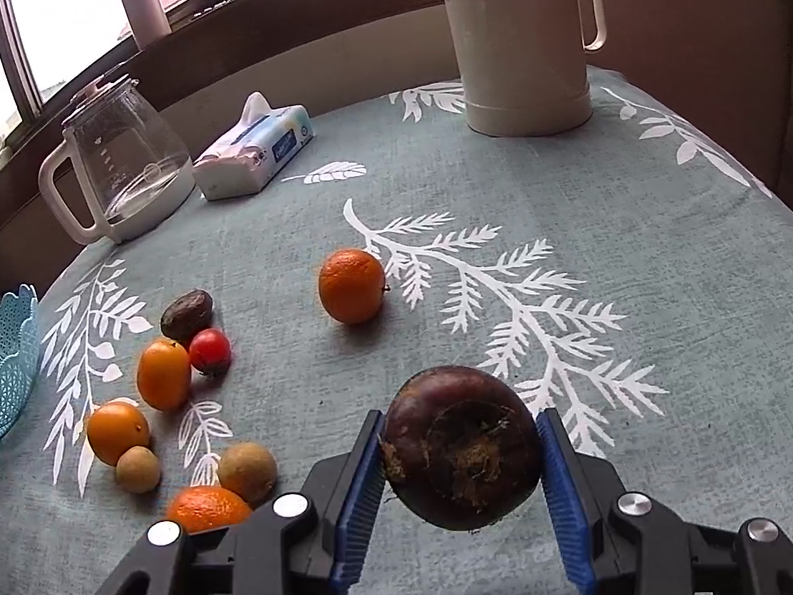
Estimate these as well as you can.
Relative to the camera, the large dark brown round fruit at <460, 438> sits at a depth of 10 centimetres.
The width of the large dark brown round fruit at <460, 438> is 4 centimetres.
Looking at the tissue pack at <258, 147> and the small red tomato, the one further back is the tissue pack.
